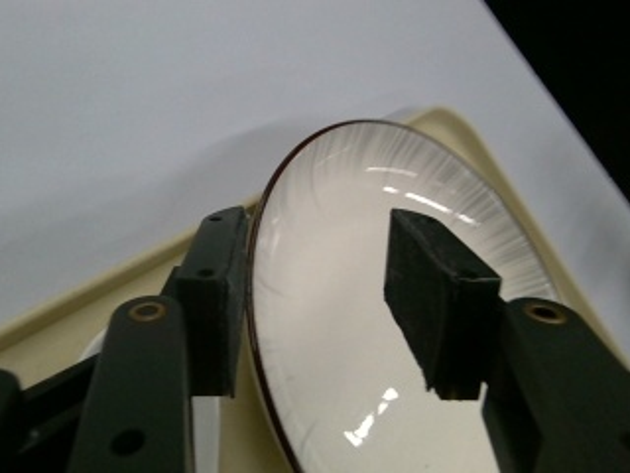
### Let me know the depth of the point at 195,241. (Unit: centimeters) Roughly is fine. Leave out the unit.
9

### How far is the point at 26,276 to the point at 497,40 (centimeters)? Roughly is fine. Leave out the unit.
44

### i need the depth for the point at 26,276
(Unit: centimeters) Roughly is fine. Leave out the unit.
12

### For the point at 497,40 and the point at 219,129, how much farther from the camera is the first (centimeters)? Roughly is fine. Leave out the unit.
24

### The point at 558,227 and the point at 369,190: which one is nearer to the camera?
point at 369,190

